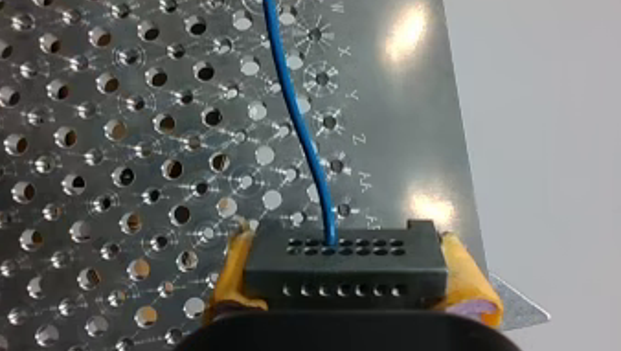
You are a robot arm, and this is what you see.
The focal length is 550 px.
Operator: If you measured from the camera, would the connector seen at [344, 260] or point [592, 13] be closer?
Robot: The connector seen at [344, 260]
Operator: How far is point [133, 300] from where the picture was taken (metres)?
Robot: Roughly 0.237 metres
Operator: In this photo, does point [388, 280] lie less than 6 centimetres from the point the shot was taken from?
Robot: No
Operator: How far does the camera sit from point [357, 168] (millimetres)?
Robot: Roughly 247 millimetres
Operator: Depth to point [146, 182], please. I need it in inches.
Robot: Roughly 9.4 inches
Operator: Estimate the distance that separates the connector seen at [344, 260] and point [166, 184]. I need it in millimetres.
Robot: Roughly 153 millimetres
